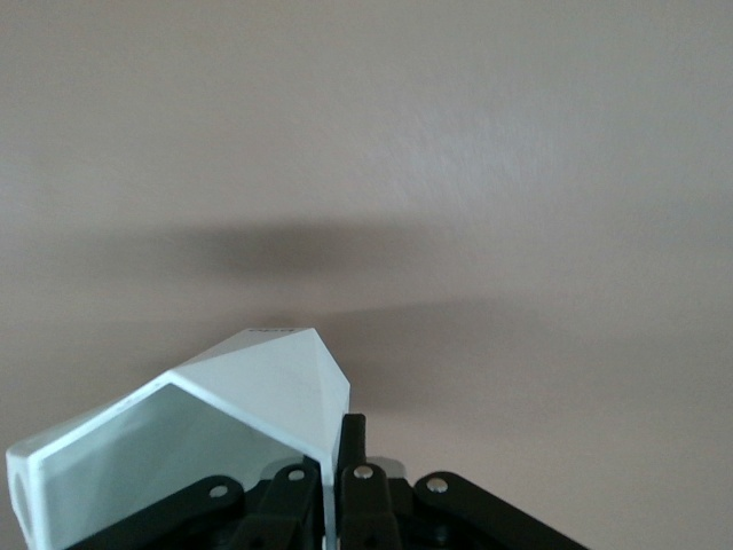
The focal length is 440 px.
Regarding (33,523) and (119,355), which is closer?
(33,523)

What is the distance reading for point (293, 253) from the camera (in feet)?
0.775

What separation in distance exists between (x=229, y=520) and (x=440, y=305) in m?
0.157

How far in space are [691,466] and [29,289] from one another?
38.5cm

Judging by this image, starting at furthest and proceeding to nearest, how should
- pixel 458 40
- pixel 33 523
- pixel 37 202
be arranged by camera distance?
pixel 37 202 → pixel 458 40 → pixel 33 523

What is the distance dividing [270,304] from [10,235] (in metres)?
0.145

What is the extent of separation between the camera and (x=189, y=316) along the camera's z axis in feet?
0.802

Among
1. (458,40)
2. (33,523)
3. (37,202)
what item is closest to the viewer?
(33,523)

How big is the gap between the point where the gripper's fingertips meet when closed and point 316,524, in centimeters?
5.0

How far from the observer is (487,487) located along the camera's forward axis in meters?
0.260

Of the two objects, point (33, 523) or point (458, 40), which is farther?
point (458, 40)

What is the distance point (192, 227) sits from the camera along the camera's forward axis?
23.5 cm

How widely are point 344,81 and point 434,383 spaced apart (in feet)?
0.544

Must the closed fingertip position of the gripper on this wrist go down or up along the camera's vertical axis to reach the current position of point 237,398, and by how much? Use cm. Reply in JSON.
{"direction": "up", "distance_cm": 2.3}

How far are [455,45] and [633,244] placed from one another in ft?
0.445

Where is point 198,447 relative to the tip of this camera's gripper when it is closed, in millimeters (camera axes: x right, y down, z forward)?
(-55, 6, 6)

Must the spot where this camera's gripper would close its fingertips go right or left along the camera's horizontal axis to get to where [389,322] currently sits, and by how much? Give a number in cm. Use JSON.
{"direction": "right", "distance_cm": 2.2}

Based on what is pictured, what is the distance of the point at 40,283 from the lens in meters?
0.242

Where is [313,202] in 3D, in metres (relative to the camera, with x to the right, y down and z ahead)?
(-0.029, -0.039, 0.231)

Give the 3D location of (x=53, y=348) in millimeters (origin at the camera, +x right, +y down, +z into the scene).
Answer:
(-179, 41, 249)

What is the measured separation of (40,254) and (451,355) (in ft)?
0.758

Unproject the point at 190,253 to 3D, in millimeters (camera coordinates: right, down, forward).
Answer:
(-96, -12, 238)

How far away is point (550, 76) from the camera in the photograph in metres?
0.213

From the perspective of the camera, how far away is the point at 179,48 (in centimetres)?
21.7

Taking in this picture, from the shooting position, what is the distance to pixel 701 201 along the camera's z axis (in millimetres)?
222

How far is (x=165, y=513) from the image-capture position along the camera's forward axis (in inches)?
3.95
